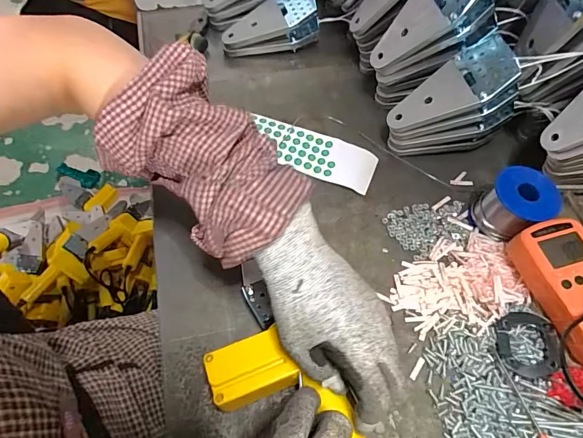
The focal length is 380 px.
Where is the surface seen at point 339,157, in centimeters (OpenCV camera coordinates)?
(5.9, -7.6, 47.3)

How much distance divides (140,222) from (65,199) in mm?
487

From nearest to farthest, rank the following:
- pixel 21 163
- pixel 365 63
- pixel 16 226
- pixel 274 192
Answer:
1. pixel 274 192
2. pixel 365 63
3. pixel 16 226
4. pixel 21 163

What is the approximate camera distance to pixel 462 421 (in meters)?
0.342

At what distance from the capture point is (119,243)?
102.8cm

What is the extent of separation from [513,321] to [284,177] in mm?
269

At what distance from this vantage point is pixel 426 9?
0.426 m

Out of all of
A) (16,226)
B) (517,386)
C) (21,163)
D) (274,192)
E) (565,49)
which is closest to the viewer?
(274,192)

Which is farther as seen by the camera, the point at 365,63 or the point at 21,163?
the point at 21,163

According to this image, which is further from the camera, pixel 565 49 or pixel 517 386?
pixel 565 49

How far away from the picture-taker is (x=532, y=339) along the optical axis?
14.30 inches

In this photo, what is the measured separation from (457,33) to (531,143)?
0.593 ft

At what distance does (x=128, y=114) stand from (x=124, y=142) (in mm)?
21

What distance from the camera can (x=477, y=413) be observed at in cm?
34.3

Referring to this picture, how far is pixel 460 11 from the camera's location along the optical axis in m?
0.397

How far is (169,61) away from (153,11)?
424mm

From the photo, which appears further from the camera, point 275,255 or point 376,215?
point 376,215

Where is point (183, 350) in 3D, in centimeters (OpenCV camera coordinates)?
(-10.3, 12.5, 36.4)

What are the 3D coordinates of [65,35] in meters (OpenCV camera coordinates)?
(-0.160, -0.130, 0.270)

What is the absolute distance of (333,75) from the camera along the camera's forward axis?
0.544 meters

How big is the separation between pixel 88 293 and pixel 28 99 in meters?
0.928

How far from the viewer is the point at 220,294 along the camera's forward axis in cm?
39.4

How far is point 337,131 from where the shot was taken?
1.603 feet
